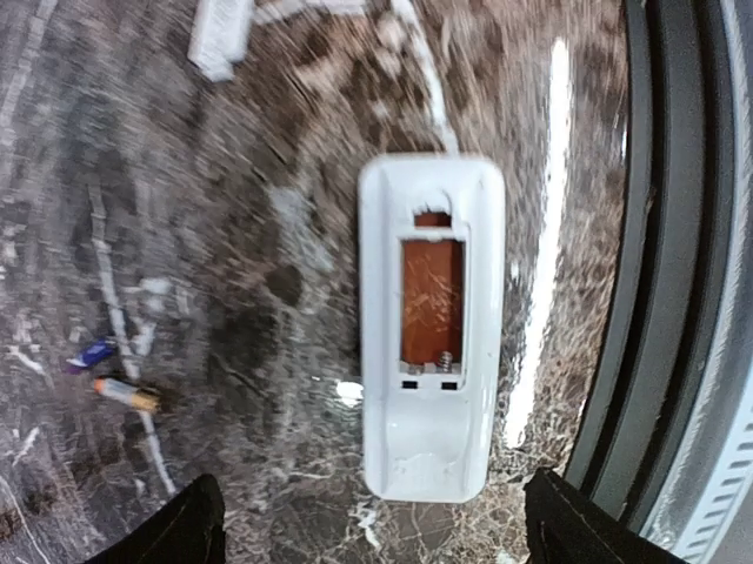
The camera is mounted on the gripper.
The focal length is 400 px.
### Is the small battery at (142, 400) located right or left of the gripper in the camera view?
left

### Is the claw left of the purple battery at (102, 347)?
nope

### Does moving the gripper forward 0.03 m result in the fingertips stopping short of the purple battery at (102, 347)?
yep

